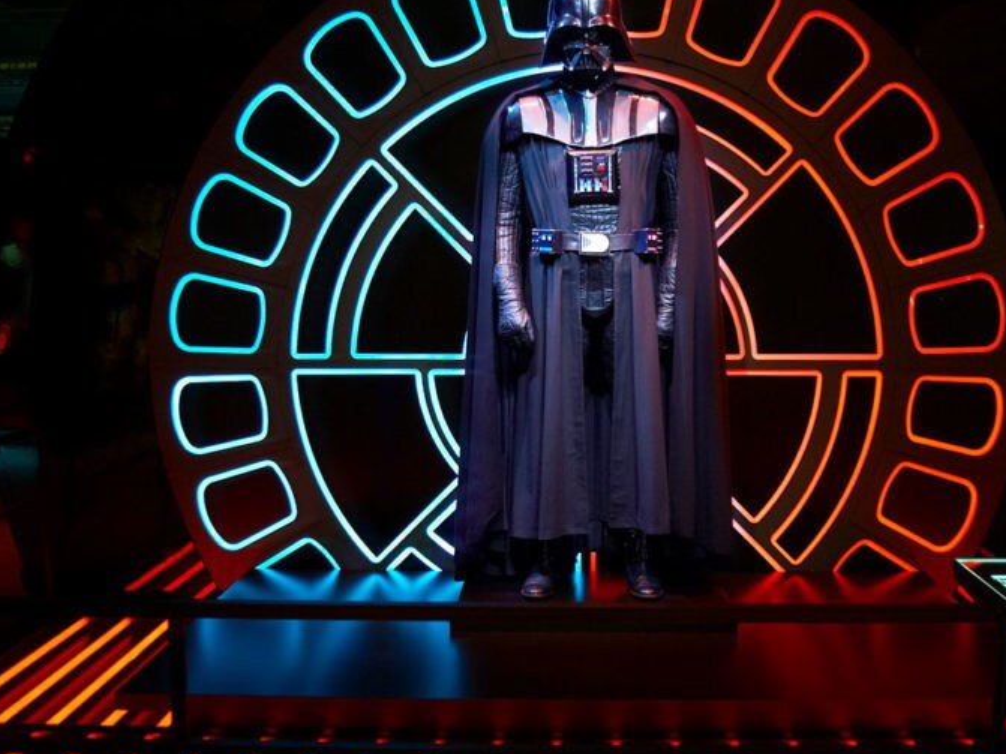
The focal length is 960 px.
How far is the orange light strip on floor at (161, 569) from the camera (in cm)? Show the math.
Endpoints: (127, 591), (191, 544)
Real size ≈ 35.8 cm
Size in the image = √((191 − 127)² + (591 − 544)²) = 79 px
Depth = focal length × real size ÷ size in the image = 960 × 35.8 ÷ 79 = 435.0 cm
